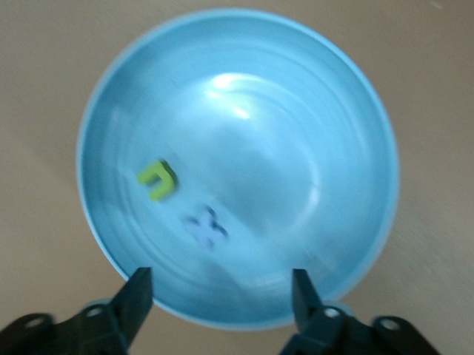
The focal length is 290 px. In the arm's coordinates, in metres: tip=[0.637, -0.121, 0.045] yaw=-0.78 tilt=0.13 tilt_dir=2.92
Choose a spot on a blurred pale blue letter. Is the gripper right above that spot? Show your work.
Blurred pale blue letter: at (206, 227)
Where the gripper would land: (231, 257)
Error right in the image ~ -0.018 m
Error up in the image ~ 0.023 m
Image right, in the arm's axes = (cos(yaw), sin(yaw)) = (cos(-0.78), sin(-0.78)) = (0.711, -0.703)
Image up, in the arm's axes = (-sin(yaw), cos(yaw)) = (0.703, 0.711)
Move = error right * image right + error up * image up = -0.018 * (0.711, -0.703) + 0.023 * (0.703, 0.711) = (0.003, 0.029) m
New position = tip + move = (0.637, -0.121) + (0.003, 0.029) = (0.640, -0.092) m
Distance to move = sqrt(0.003**2 + 0.029**2) = 0.029 m
Lined up (within 0.02 m)? 0.029 >= 0.02, so no
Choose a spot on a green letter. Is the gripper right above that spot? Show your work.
Green letter: at (168, 180)
Where the gripper would land: (231, 257)
Error right in the image ~ -0.042 m
Error up in the image ~ 0.057 m
Image right, in the arm's axes = (cos(yaw), sin(yaw)) = (cos(-0.78), sin(-0.78)) = (0.711, -0.703)
Image up, in the arm's axes = (-sin(yaw), cos(yaw)) = (0.703, 0.711)
Move = error right * image right + error up * image up = -0.042 * (0.711, -0.703) + 0.057 * (0.703, 0.711) = (0.010, 0.070) m
New position = tip + move = (0.637, -0.121) + (0.010, 0.070) = (0.647, -0.051) m
Distance to move = sqrt(0.010**2 + 0.070**2) = 0.071 m
Lined up (within 0.02 m)? 0.071 >= 0.02, so no
